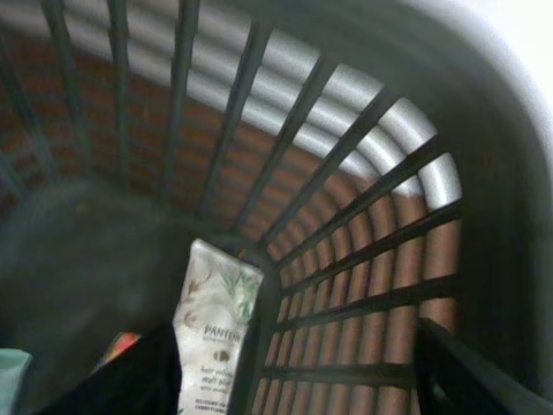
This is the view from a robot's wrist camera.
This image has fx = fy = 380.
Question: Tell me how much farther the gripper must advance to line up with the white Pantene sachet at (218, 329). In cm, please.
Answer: The white Pantene sachet at (218, 329): 14 cm.

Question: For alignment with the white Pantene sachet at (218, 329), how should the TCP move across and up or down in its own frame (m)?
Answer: Shift 0.06 m to the left and 0.13 m down.

